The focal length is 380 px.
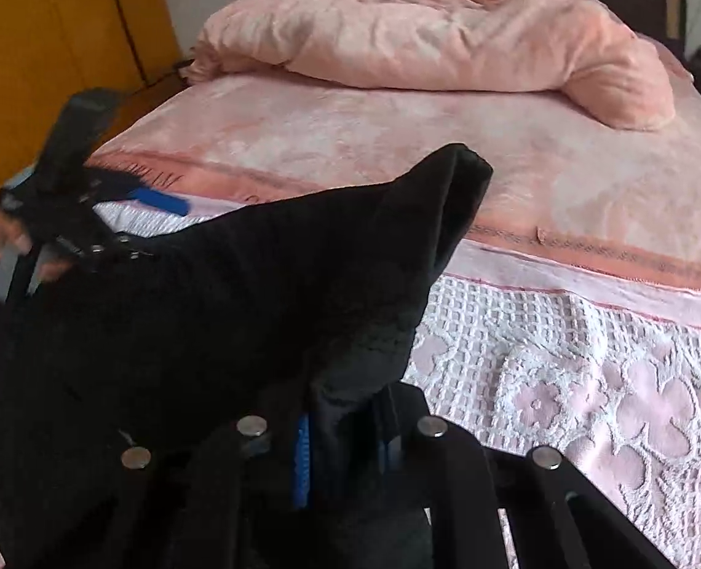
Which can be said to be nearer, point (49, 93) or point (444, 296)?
point (444, 296)

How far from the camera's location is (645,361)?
0.233 m

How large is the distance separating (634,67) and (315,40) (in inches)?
25.86

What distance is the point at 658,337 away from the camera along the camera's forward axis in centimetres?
24.2

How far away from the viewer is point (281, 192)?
0.481 metres

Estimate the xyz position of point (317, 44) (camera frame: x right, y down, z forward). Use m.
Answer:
(-0.068, -0.516, 0.697)

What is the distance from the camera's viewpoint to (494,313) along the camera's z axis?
0.987 ft

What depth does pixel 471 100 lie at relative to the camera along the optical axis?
613 mm

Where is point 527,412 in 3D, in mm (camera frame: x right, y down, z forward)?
(125, 92, 236)

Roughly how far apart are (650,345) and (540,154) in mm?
323

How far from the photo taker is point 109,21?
1.425m

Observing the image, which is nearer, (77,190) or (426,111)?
(77,190)

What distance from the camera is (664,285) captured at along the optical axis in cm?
27.6

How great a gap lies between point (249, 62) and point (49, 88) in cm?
130.0

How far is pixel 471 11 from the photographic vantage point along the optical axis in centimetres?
64.2

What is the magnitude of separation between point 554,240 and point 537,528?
1.166 ft

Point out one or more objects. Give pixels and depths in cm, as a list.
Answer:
- pants [216, 316]: 17.0 cm
- bunched pink duvet [437, 39]: 59.4 cm

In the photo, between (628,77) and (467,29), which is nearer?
(628,77)
